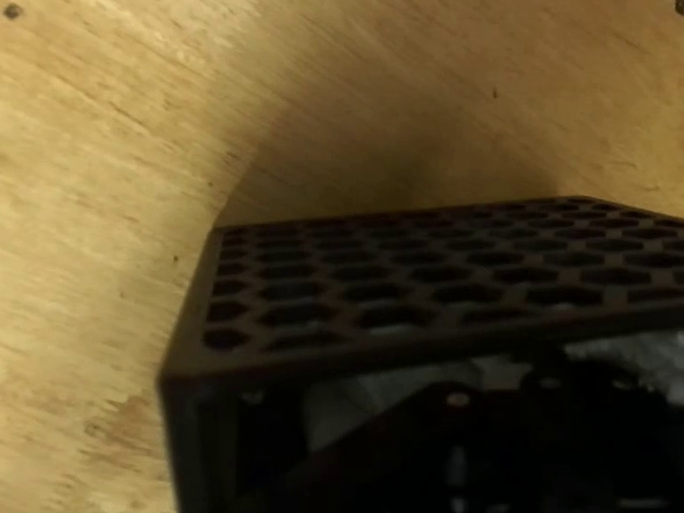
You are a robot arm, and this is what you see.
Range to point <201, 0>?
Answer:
20.8 centimetres
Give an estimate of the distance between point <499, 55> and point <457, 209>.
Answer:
5.7 centimetres
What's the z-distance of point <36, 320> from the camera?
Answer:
21.9 centimetres
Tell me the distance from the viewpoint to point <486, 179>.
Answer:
23.4 centimetres
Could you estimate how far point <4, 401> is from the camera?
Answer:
22.3 centimetres
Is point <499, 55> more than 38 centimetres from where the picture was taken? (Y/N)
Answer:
N
